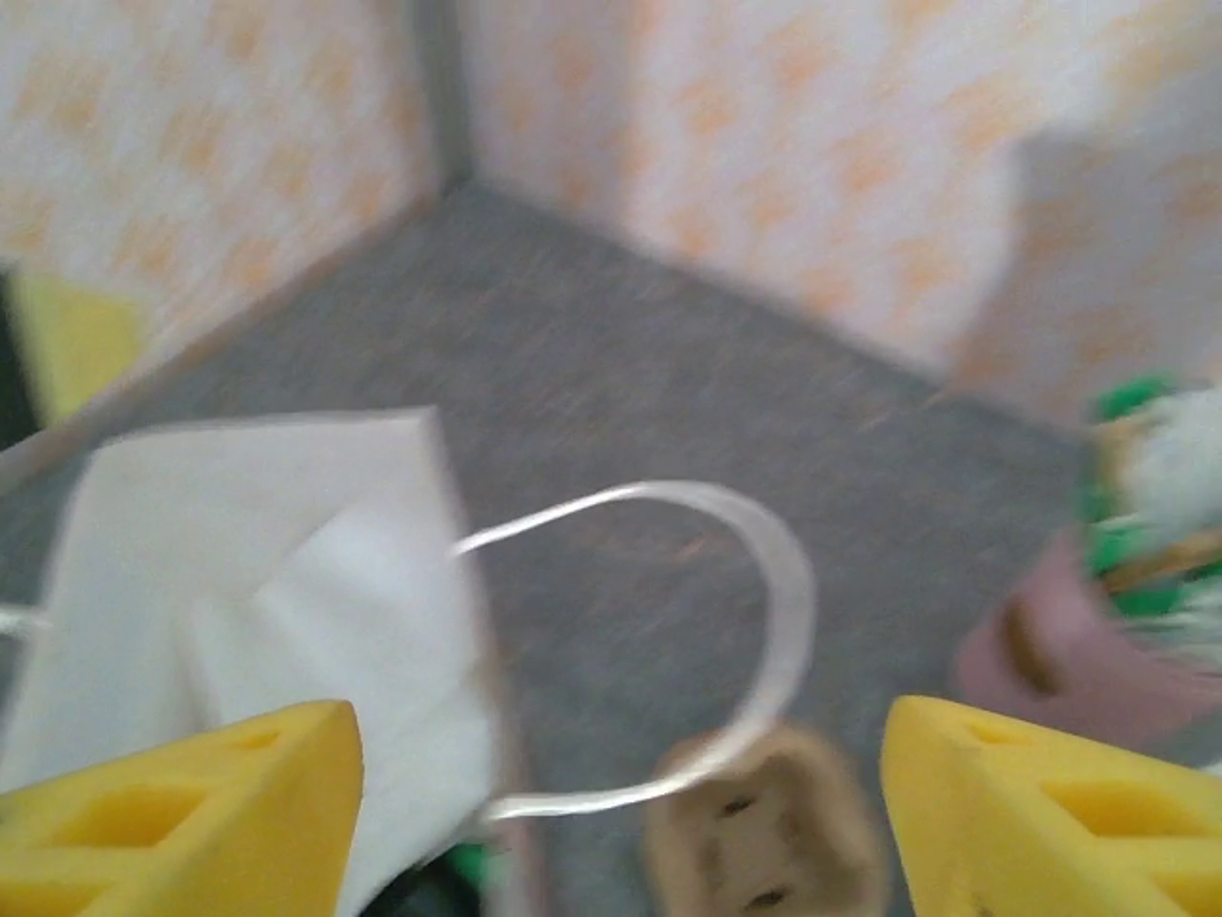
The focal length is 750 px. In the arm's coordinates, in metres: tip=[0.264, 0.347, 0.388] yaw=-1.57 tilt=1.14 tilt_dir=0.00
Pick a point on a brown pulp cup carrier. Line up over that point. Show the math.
Brown pulp cup carrier: pixel (774, 839)
Where the gripper would land: below the picture
Error right in the picture ≈ 0.083 m
Error up in the picture ≈ 0.057 m
Picture right, in the arm's axes = (cos(yaw), sin(yaw)) = (cos(-1.57), sin(-1.57)) = (0.001, -1.000)
Picture up, in the arm's axes = (-sin(yaw), cos(yaw)) = (1.000, 0.001)
Move = error right × picture right + error up × picture up = 0.083 × (0.001, -1.000) + 0.057 × (1.000, 0.001) = (0.057, -0.083) m
Goal = tip + move = (0.264, 0.347) + (0.057, -0.083) = (0.321, 0.264) m
Length of the move = √(0.057² + (-0.083)²) = 0.101 m
Lined up before moving (within 0.02 m)? 0.101 ≥ 0.02, so no
